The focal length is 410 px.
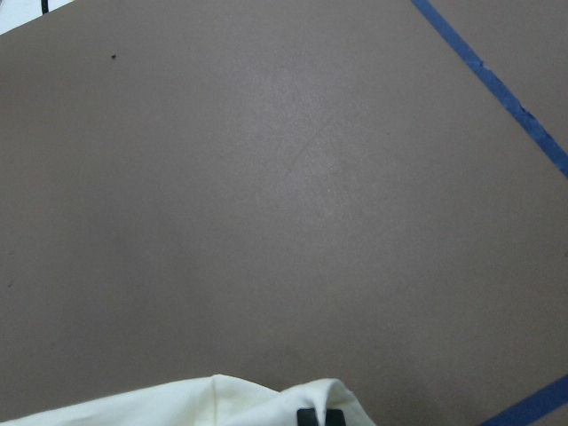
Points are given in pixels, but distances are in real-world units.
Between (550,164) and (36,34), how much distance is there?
384mm

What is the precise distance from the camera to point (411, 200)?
239 millimetres

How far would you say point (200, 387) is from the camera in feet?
0.700

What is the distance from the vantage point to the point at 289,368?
21.2 cm

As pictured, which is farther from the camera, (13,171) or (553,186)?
(13,171)

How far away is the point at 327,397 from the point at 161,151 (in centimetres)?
18.5

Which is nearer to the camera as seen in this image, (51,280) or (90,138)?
(51,280)

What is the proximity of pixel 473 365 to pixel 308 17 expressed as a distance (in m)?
0.251

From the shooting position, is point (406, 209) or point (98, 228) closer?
point (406, 209)

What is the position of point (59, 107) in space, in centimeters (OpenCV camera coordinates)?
(-16.4, -7.6, 29.9)

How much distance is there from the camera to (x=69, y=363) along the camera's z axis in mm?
229

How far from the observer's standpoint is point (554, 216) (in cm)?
22.5

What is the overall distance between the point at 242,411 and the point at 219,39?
24.8 cm

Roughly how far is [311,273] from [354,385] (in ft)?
0.200

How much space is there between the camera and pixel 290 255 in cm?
23.5

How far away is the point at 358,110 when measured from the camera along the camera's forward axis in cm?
26.6

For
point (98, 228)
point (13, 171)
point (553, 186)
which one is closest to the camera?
point (553, 186)

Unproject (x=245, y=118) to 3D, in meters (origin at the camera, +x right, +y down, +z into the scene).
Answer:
(-0.027, -0.062, 0.275)

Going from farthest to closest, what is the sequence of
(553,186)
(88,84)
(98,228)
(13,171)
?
(88,84) > (13,171) > (98,228) > (553,186)

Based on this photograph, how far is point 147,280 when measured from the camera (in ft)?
0.791

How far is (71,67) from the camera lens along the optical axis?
1.023ft

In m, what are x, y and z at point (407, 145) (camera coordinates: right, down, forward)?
(0.075, -0.041, 0.252)

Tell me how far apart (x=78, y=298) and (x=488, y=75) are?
0.948 feet
